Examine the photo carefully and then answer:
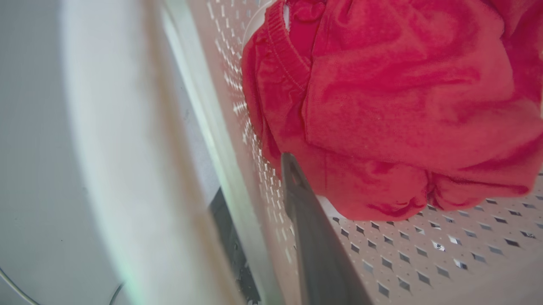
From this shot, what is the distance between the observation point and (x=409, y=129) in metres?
0.132

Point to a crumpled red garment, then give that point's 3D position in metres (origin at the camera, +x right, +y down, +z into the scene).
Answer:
[402, 105], at (0.085, -0.025, 0.132)

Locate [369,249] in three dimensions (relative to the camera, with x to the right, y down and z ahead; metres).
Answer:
(0.075, 0.078, 0.153)

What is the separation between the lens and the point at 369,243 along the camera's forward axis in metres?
0.157

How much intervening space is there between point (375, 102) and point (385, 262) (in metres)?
0.112

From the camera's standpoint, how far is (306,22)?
0.504 ft

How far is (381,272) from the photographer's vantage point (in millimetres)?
139

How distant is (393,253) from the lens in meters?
0.147

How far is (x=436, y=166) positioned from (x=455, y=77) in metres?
0.058

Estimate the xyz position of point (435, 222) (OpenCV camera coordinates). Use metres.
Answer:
(0.130, 0.061, 0.158)

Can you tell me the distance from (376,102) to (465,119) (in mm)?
55

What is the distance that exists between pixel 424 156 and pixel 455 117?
31mm

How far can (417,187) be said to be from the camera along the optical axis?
0.149 metres

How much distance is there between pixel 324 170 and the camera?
156 millimetres

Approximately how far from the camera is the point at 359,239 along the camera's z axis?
161mm
